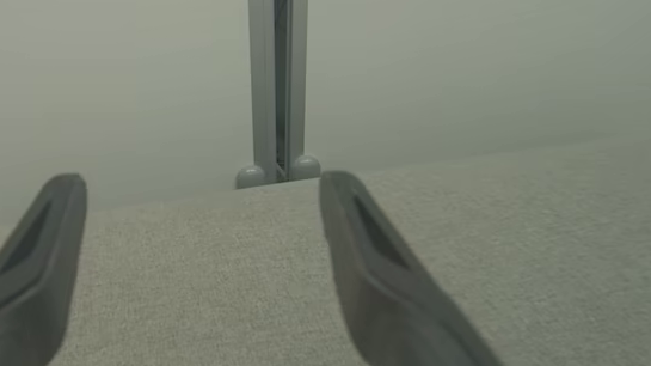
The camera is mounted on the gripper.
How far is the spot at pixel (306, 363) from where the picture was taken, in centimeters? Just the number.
30.3
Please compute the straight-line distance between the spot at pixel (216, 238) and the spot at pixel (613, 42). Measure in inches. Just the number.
27.1
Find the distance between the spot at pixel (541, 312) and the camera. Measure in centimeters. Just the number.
34.5
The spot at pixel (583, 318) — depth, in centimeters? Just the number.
34.1
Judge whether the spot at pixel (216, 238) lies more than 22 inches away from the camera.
No.
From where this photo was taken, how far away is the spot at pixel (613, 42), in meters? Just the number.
0.860
